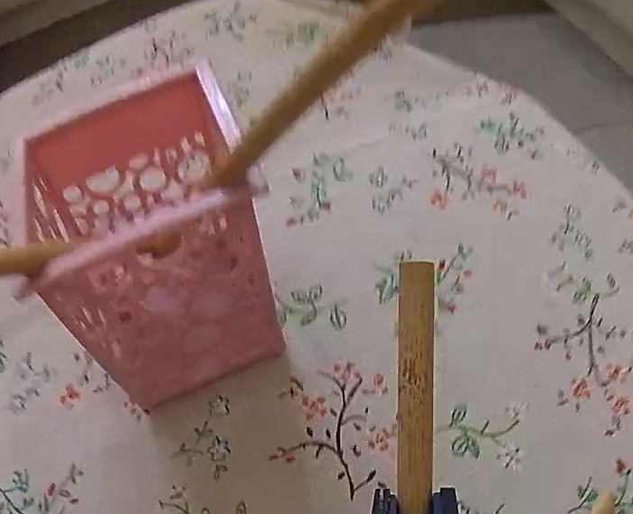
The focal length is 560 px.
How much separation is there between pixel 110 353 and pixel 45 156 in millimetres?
76

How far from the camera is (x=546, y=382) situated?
0.717ft

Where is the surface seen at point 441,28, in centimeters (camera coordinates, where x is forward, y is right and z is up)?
(87.1, 19.1, 39.2)

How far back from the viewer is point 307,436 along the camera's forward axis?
0.694 ft

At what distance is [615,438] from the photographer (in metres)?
0.201

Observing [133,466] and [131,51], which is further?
[131,51]

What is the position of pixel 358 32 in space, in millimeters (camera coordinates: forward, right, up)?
(106, 7, 46)

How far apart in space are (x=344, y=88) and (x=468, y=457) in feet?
0.779

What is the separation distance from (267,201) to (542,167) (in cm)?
15.2

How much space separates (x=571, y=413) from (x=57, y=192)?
226mm

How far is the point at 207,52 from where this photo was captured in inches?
14.14

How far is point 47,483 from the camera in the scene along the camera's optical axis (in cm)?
20.5

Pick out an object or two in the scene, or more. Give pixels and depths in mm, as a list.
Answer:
- tabletop (599, 287): 246 mm
- pink basket (147, 260): 157 mm

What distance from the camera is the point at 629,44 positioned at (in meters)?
0.768

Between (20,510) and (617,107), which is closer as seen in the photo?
(20,510)

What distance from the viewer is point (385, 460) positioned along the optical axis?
0.667ft

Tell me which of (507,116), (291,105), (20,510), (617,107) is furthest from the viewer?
(617,107)

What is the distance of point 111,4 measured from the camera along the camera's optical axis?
0.976 meters
